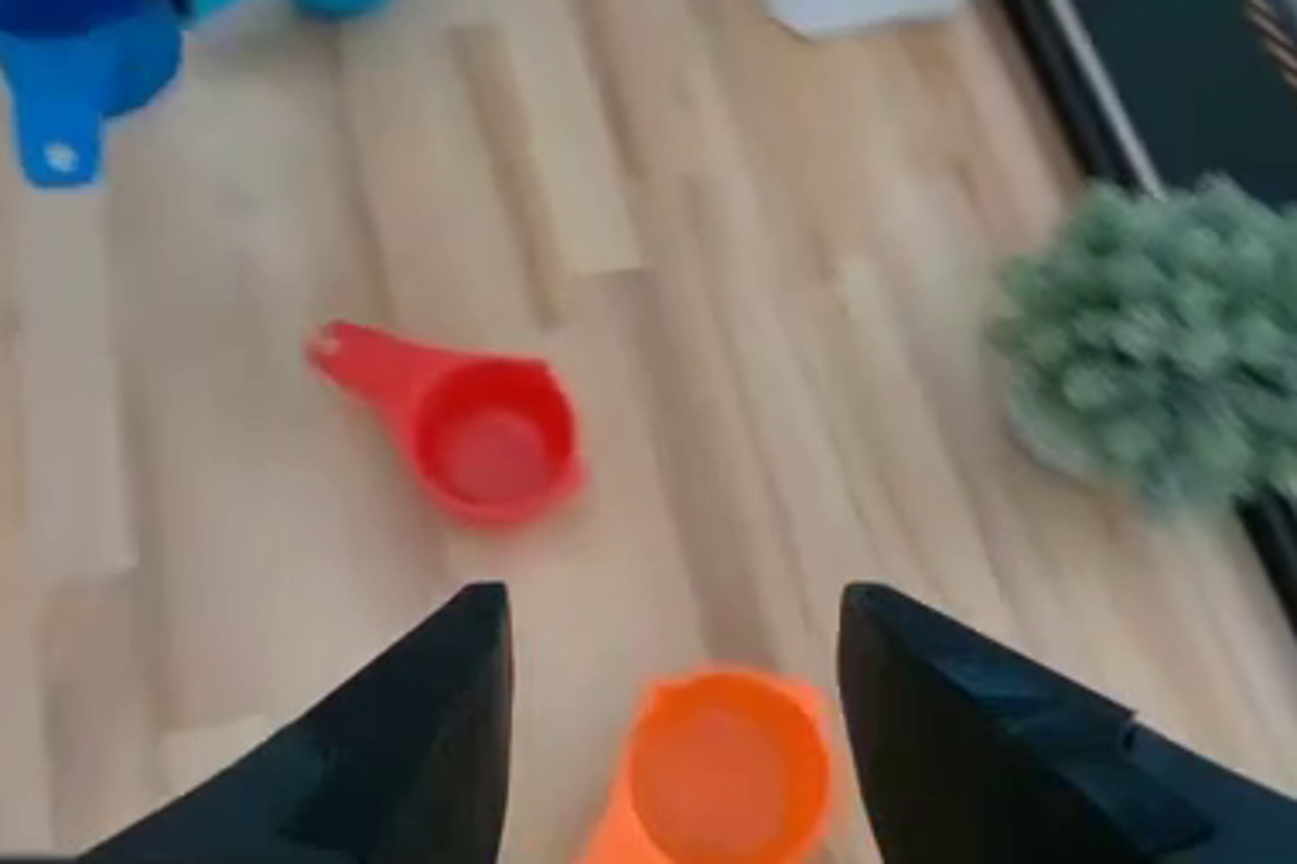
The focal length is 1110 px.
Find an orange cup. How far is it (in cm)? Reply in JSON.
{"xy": [711, 824], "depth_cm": 46.7}
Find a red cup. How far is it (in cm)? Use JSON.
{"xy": [476, 408], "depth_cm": 52.8}
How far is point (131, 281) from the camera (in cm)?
57.0
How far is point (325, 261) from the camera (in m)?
0.580
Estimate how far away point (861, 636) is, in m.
0.100
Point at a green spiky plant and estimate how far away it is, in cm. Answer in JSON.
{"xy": [1189, 329], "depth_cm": 43.2}
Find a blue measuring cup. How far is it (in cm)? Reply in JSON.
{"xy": [73, 90], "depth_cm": 41.4}
